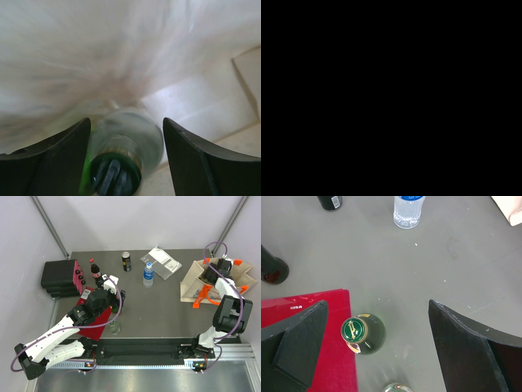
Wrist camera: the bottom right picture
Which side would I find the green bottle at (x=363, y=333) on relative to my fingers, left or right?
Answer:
left
